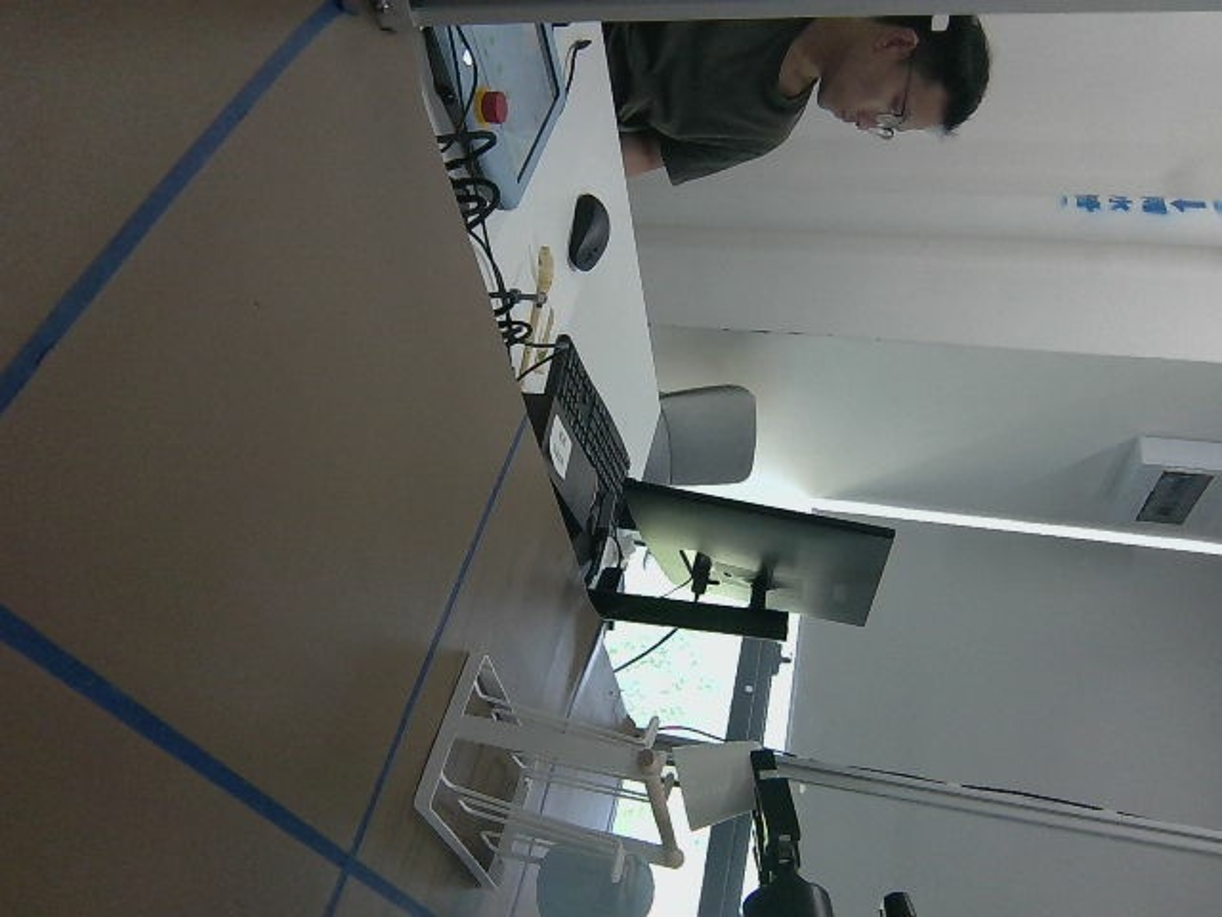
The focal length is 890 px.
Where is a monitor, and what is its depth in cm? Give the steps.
Position in the image: (812, 564)
Edge pixels: (639, 534), (880, 579)
Span in pixels = √((880 − 639)² + (579 − 534)²) = 245 px
True span ≈ 31.7 cm
Distance = focal length × true span / span in pixels = 890 × 31.7 / 245 = 115.2 cm
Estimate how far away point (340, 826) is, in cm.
56.8
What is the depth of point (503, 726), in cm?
69.9
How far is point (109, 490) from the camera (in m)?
0.363
